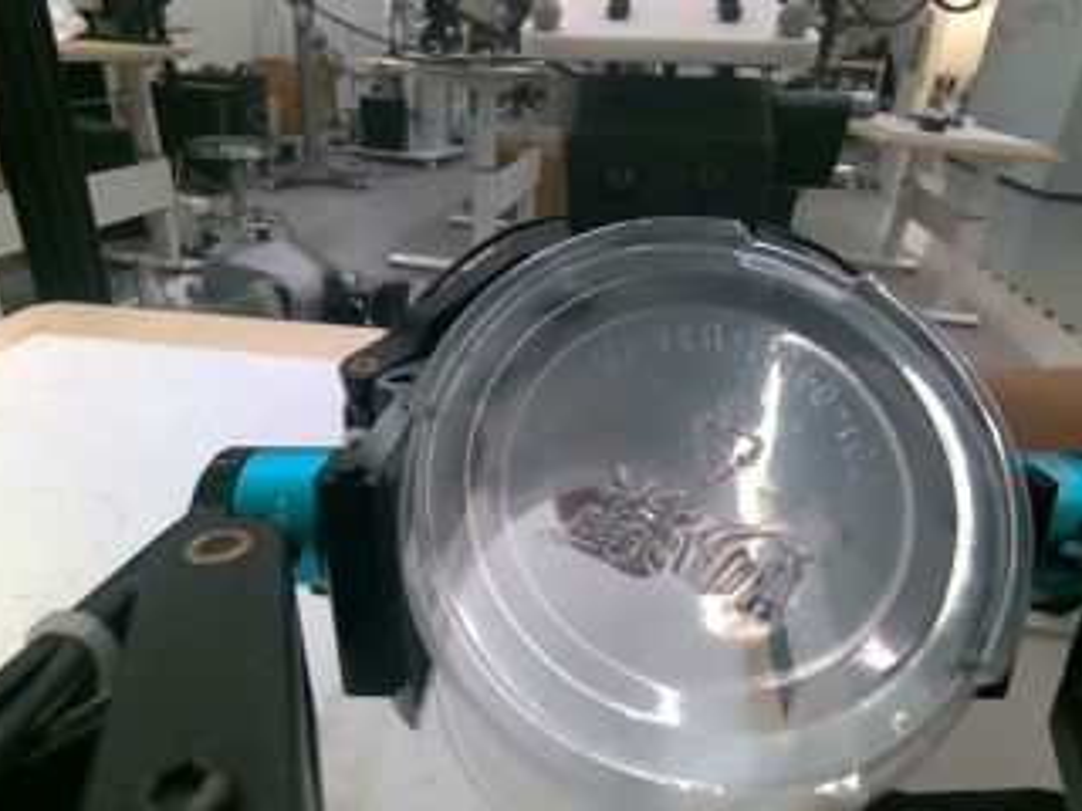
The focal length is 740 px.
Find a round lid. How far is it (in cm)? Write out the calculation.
Pixel: (718, 515)
Opposite edges: (404, 513), (1026, 513)
Span in pixels = 1026 - 404 = 622 px
Actual span ≈ 7.0 cm
Depth = focal length × actual span / span in pixels = 740 × 7.0 / 622 = 8.3 cm
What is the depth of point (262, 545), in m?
0.069
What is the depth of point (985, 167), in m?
2.731
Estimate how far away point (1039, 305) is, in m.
3.014
